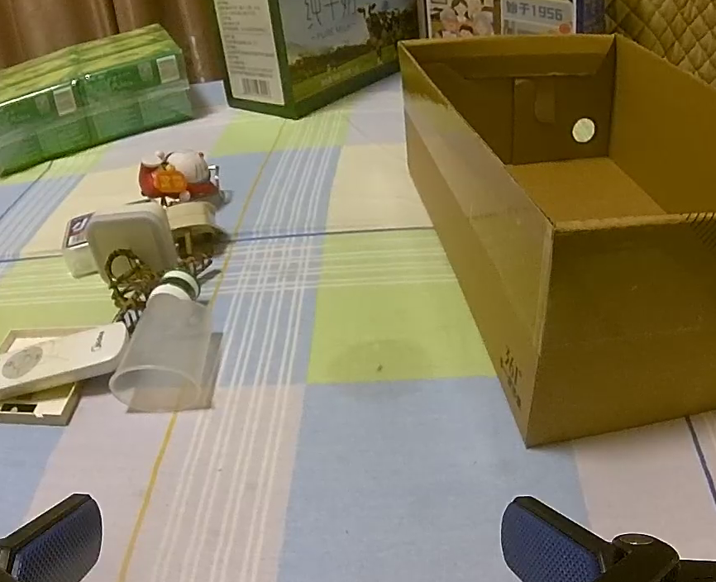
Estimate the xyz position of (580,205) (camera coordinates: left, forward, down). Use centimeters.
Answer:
(-19.5, 51.5, -7.7)

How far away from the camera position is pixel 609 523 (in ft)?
0.881

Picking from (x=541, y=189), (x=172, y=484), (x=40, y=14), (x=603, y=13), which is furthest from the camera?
(x=40, y=14)

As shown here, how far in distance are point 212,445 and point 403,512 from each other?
11.3cm

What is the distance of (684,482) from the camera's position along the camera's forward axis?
0.927 ft

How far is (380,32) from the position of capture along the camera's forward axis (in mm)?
787

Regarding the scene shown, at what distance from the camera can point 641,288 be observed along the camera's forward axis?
257 millimetres

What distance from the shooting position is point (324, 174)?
59.5 centimetres

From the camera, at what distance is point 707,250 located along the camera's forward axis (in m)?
0.248

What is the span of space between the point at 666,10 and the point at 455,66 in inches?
18.50

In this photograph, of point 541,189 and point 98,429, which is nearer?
point 98,429

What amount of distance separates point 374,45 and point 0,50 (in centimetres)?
143.1

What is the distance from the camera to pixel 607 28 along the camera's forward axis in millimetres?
769

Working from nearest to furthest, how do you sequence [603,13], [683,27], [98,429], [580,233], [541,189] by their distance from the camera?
[580,233], [98,429], [541,189], [603,13], [683,27]

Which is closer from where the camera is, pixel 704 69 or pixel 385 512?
pixel 385 512

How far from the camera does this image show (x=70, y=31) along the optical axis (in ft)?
5.183

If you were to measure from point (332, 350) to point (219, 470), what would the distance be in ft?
0.366

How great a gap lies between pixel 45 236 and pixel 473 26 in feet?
1.899

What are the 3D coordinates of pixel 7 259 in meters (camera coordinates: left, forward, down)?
(0.333, 0.527, -0.036)

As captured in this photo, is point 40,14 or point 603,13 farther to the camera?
point 40,14

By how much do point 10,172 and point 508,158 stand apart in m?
0.592

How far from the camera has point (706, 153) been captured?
16.47 inches

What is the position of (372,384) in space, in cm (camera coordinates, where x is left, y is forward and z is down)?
(-0.9, 36.0, 5.5)
